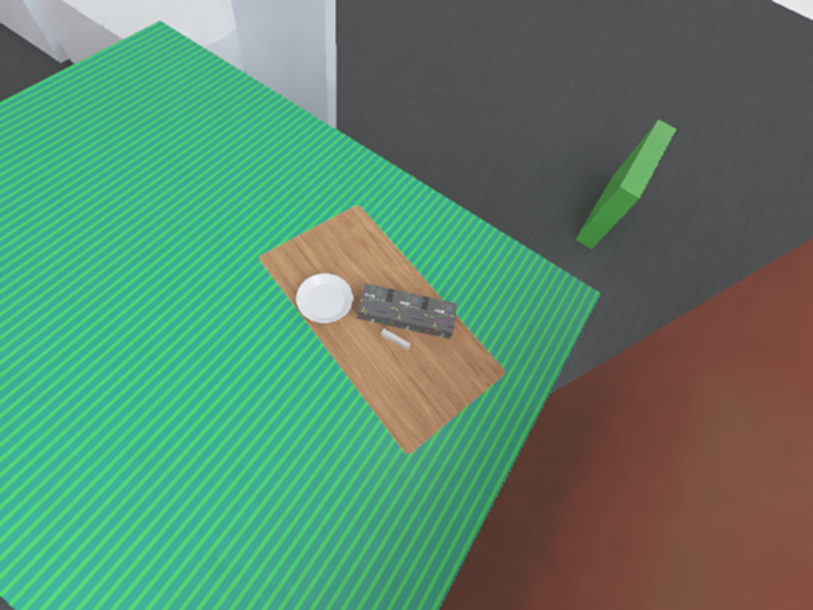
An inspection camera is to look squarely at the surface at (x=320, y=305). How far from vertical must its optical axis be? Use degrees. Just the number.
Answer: 0
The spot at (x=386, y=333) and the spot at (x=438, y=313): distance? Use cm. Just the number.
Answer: 12.0
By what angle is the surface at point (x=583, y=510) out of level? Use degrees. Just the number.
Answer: 90
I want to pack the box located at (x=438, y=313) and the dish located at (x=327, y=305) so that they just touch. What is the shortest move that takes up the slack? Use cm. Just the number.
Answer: 1.7
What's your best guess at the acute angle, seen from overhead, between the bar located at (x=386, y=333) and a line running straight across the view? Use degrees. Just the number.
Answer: 29
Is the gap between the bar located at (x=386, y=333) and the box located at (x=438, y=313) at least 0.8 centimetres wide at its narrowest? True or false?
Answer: True.
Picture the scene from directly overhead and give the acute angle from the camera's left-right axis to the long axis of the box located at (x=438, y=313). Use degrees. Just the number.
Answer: 10
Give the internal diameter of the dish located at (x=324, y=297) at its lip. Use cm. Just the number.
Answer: 11.5
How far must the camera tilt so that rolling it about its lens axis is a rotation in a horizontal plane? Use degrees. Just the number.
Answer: 28
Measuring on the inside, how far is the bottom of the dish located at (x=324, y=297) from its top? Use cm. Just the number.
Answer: 1.5
